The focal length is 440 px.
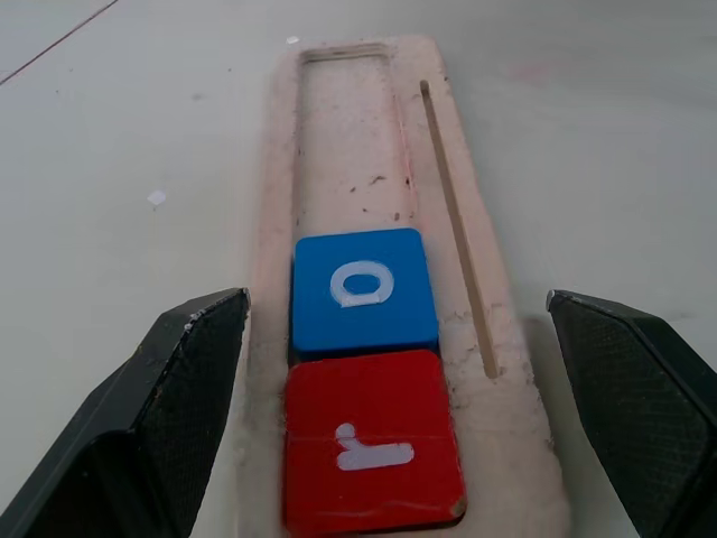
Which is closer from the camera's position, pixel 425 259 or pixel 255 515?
pixel 255 515

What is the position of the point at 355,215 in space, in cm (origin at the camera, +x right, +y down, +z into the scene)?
(-0.1, -1.6, 11.9)

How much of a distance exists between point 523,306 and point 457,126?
0.058 m

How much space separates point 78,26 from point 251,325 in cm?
18.6

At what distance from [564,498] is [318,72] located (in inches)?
5.67

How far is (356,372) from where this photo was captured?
8.9 cm

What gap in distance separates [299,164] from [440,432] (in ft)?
0.278

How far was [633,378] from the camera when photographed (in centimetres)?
7.1

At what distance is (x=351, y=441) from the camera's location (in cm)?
8.1

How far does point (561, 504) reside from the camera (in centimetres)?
7.6

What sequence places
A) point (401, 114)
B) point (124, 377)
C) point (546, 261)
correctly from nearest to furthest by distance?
point (124, 377) → point (546, 261) → point (401, 114)

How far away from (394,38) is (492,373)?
0.128 m

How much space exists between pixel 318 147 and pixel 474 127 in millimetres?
53

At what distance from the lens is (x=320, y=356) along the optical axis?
92mm

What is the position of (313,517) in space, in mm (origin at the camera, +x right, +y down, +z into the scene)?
(-8, 41, 74)

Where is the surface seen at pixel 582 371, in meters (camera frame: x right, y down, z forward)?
(0.044, 0.019, 0.086)

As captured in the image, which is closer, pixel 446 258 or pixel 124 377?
pixel 124 377

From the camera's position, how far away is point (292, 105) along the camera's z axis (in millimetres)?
141

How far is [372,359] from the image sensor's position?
9.0cm

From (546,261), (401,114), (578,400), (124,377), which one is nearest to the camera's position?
(124,377)

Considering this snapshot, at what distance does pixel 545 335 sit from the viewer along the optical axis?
10.8 centimetres

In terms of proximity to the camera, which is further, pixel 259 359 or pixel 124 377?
pixel 259 359

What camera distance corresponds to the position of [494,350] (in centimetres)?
9.3
